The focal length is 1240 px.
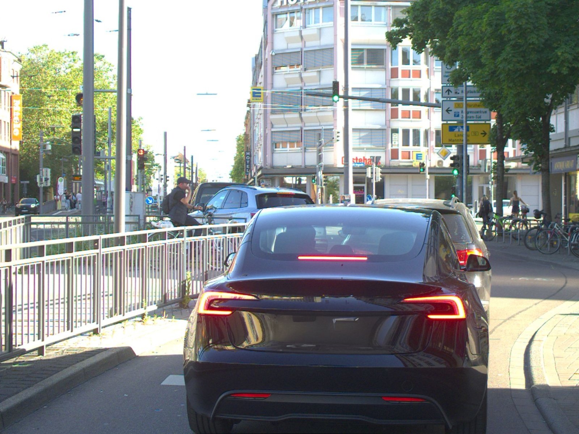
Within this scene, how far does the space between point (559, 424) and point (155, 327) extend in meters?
5.55

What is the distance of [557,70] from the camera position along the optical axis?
31.8m

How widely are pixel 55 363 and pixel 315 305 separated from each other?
396 centimetres

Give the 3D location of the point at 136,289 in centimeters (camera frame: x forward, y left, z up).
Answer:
(1256, 155, -73)

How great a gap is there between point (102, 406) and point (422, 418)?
288cm

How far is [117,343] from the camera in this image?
11417 mm

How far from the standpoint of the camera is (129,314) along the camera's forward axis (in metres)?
12.4

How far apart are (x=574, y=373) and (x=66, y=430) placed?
4.62 meters

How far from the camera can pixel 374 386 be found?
6.79 metres

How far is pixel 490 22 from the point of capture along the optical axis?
29.2 m

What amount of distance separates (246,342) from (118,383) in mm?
3157

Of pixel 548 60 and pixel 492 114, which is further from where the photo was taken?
pixel 492 114

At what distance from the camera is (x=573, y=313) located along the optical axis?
52.0 ft

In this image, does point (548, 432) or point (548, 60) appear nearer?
point (548, 432)

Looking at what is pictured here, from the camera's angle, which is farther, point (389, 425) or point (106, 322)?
point (106, 322)

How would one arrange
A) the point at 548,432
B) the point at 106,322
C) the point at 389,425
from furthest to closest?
the point at 106,322 → the point at 548,432 → the point at 389,425

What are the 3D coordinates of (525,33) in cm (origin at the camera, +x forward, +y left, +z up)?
(2758, -524, 407)

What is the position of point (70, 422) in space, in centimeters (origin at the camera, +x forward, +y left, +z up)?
(830, 147, -137)

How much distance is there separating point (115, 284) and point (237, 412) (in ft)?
16.7

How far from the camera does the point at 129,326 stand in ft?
41.8

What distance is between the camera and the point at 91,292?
37.1ft

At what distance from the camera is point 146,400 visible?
913 centimetres

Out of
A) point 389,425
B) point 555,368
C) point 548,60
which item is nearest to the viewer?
point 389,425
